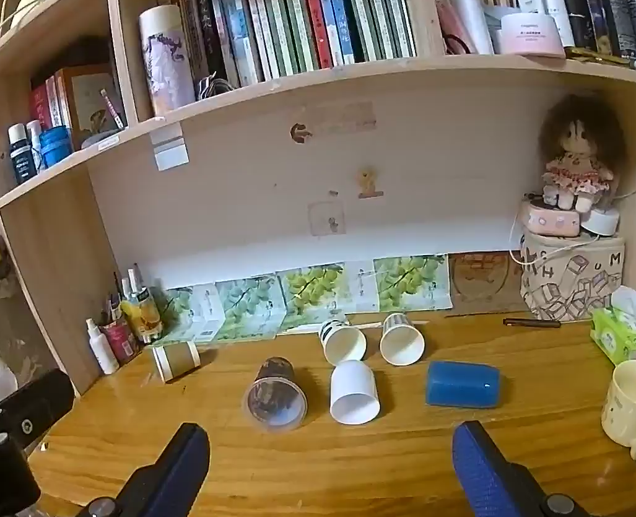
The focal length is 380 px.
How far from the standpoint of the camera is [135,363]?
78.6 centimetres

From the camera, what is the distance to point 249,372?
2.201 feet

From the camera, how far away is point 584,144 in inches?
21.26

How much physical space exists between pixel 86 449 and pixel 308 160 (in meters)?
0.69

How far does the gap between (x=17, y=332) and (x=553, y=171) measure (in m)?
1.11

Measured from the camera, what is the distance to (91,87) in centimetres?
65.5

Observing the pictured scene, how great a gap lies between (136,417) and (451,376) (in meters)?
0.54

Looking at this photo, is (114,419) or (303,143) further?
(303,143)

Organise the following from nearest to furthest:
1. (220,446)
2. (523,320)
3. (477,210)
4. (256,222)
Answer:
1. (220,446)
2. (523,320)
3. (477,210)
4. (256,222)

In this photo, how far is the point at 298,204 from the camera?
784 millimetres

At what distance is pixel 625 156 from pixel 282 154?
2.176 ft

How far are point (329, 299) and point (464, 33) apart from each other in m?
0.61

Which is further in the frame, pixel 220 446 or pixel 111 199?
pixel 111 199

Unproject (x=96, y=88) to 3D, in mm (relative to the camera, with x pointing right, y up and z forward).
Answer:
(-469, 386, 666)

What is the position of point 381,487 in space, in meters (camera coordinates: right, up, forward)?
(0.074, -0.265, 0.385)

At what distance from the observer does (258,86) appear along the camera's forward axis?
42.4 cm

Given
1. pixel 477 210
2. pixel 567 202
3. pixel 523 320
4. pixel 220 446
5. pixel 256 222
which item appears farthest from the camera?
pixel 256 222

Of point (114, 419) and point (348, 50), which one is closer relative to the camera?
point (348, 50)

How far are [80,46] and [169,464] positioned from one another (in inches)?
32.32

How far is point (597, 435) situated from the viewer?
0.36m

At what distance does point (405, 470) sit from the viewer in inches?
15.85

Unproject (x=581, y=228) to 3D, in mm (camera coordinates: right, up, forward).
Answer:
(498, 80, 606)

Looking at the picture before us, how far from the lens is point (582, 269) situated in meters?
0.57
